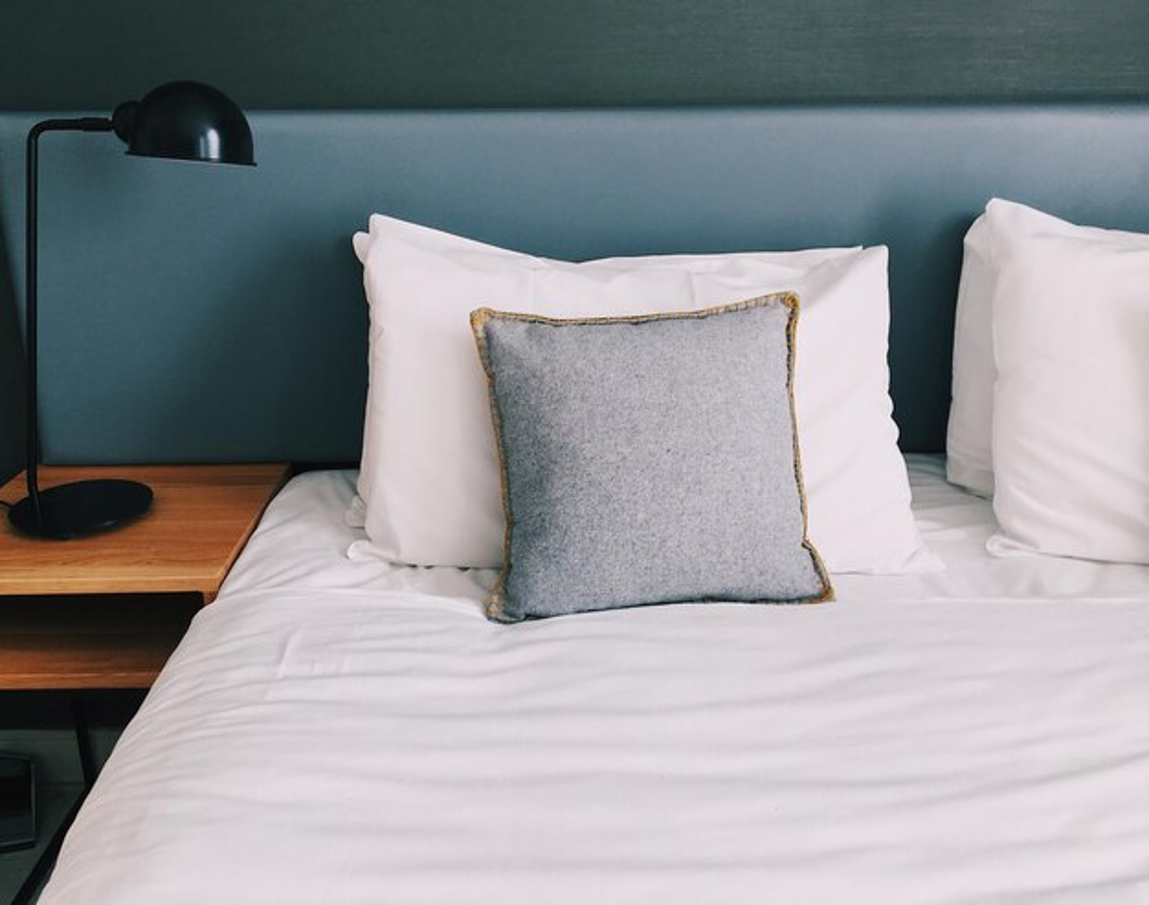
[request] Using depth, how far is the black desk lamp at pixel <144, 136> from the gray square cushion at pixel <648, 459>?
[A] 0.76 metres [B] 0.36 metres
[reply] [A] 0.76 metres
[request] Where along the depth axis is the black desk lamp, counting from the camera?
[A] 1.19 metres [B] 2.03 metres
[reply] [B] 2.03 metres
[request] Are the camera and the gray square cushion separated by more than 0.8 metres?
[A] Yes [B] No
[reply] [A] Yes
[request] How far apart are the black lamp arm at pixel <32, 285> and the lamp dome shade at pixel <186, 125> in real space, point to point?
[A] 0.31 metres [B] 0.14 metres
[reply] [A] 0.31 metres
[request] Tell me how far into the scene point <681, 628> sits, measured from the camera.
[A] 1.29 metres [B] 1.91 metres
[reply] [B] 1.91 metres
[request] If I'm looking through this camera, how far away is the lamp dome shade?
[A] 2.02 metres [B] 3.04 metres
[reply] [A] 2.02 metres
